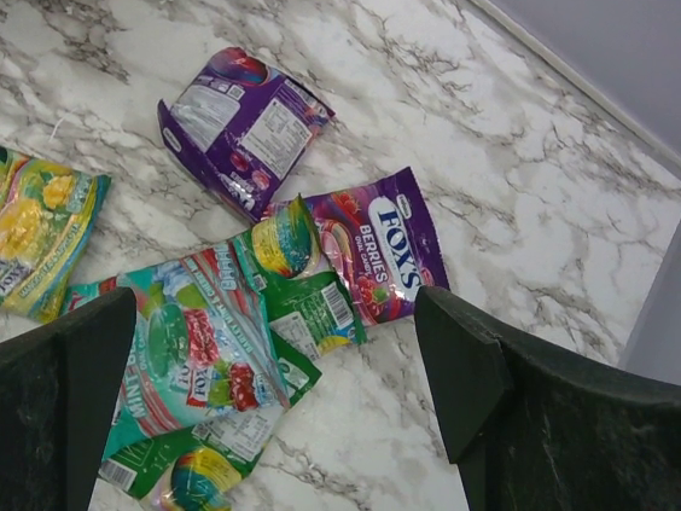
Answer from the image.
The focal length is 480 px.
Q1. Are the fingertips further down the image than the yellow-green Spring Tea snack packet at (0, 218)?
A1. yes

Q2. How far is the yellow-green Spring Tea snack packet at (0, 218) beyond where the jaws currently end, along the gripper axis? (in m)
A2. 0.164 m

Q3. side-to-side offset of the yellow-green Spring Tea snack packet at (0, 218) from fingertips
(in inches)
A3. left by 8.6 in

